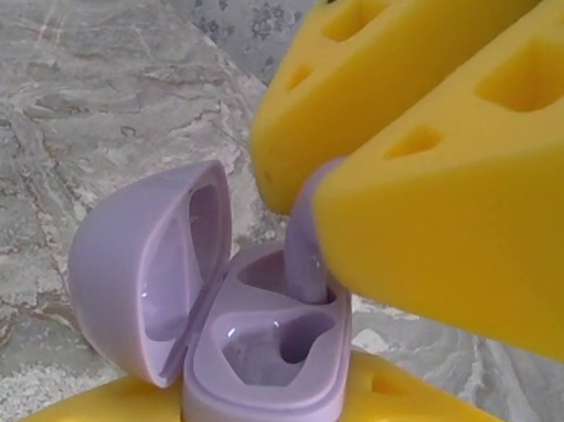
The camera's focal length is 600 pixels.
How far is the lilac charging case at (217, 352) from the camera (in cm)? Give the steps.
Real size ~ 3.0 cm
Edges: (125, 371), (350, 327)
Size in pixels = sqrt((350 - 125)**2 + (371 - 327)**2) = 229 px
Distance from the camera = focal length * real size / size in pixels = 600 * 3.0 / 229 = 7.9 cm
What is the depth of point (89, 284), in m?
0.071
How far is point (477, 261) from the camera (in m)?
0.064
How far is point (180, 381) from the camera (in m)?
0.077
